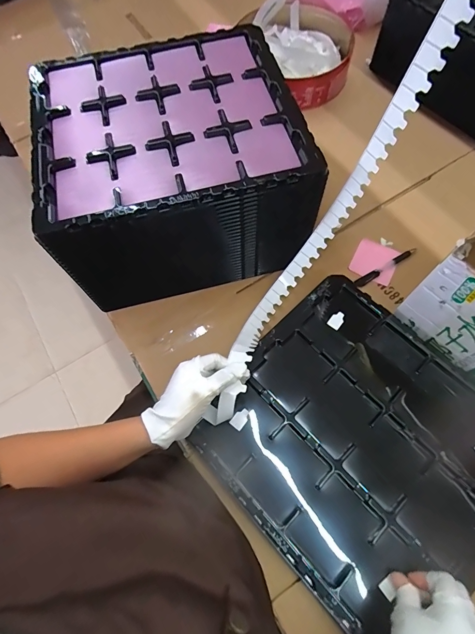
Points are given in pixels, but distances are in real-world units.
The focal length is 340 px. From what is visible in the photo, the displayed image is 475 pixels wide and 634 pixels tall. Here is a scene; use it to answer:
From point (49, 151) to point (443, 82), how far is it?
75.3 centimetres

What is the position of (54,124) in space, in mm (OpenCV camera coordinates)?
(-261, -275, 486)

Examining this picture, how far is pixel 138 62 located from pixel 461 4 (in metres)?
0.439

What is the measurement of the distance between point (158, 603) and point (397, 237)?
0.653 m

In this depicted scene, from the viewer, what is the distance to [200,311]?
23.94 inches

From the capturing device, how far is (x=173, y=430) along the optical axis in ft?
1.292

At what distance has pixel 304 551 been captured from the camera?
0.396 m

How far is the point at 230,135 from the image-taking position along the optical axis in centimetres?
46.5

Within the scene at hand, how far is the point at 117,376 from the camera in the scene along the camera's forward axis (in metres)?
1.392

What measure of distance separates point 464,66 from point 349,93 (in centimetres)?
24.3

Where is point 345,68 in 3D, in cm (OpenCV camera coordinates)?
(24.1, -55.7, 76.3)

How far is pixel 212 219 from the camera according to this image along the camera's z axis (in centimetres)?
46.2

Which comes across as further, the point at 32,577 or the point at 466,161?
the point at 466,161

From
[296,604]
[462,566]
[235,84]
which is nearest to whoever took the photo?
[462,566]

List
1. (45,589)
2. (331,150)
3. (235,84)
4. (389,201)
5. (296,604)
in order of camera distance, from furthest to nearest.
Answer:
(331,150) > (389,201) > (235,84) > (296,604) > (45,589)

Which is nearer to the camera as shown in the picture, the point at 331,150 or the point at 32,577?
the point at 32,577

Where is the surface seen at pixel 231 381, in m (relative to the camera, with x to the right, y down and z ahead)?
(-0.007, 0.081, 0.427)

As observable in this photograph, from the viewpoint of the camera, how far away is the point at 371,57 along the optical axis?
0.829 m

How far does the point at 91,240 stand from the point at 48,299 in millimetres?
1135

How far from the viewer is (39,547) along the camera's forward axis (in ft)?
0.758

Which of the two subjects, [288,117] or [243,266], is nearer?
[288,117]

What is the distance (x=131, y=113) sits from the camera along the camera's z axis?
49.3cm

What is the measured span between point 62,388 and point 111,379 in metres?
0.179
